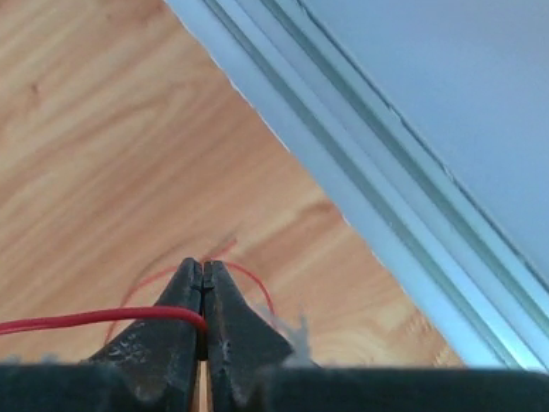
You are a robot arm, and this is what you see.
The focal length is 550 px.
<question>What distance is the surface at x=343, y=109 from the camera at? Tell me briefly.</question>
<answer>The depth of the surface at x=343, y=109 is 37.9 centimetres.</answer>
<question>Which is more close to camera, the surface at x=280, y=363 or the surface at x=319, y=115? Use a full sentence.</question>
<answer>When the surface at x=280, y=363 and the surface at x=319, y=115 are compared by distance to the camera, the closer is the surface at x=280, y=363.</answer>
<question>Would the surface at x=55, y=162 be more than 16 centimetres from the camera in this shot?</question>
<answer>yep</answer>
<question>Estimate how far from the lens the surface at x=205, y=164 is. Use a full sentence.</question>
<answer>Along the camera's viewing axis, the surface at x=205, y=164 is 33.2 centimetres out.</answer>
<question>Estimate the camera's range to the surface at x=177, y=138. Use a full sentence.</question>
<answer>Along the camera's viewing axis, the surface at x=177, y=138 is 33.4 centimetres out.</answer>
